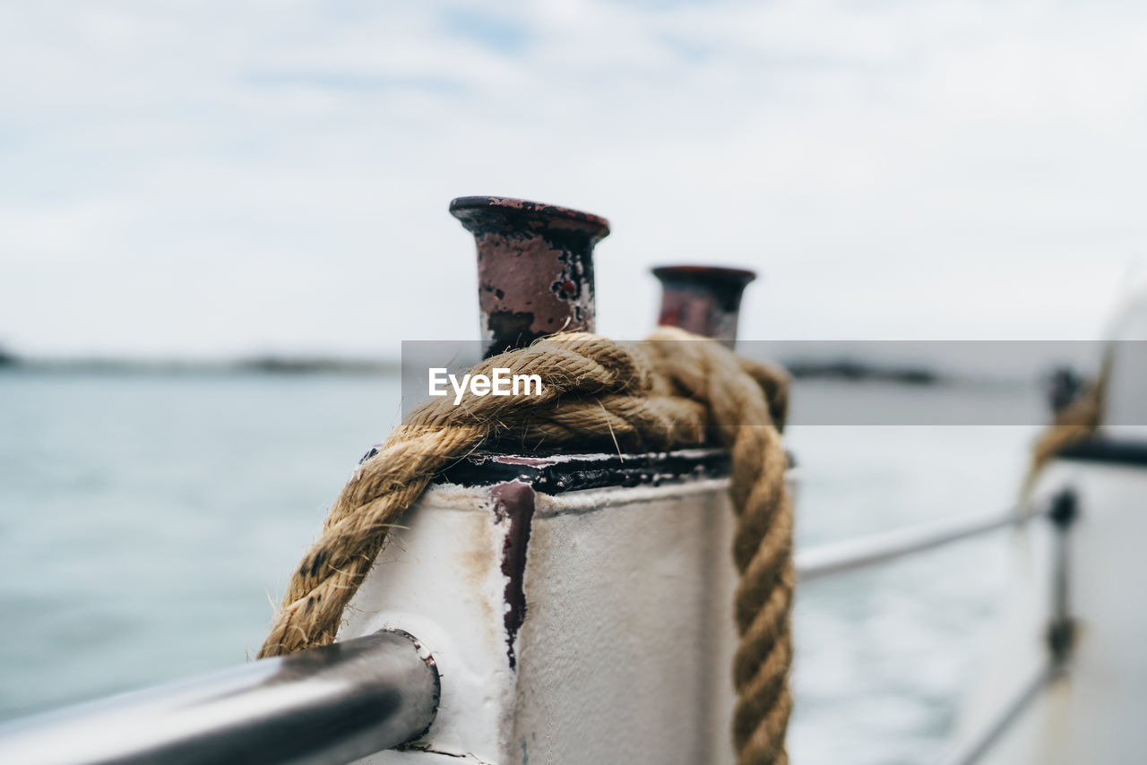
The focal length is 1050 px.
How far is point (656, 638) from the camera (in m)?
0.92
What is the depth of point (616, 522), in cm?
86.5
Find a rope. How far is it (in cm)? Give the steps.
Position in the image: (1070, 425)
Opposite edges: (1020, 495), (1113, 356)
Size in the image = √((1113 - 1020)² + (495 - 356)²) = 167 px
True size ≈ 34.5 cm
Depth = focal length · true size / size in the image = 1050 · 34.5 / 167 = 216.9 cm
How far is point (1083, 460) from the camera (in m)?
2.07
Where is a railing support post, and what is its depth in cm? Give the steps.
Position in the image: (1059, 578)
Opposite edges: (1059, 667), (1065, 489)
Size in the image = √((1065 - 1059)² + (667 - 489)²) = 178 px
True size ≈ 35.2 cm
Depth = focal length · true size / size in the image = 1050 · 35.2 / 178 = 207.6 cm
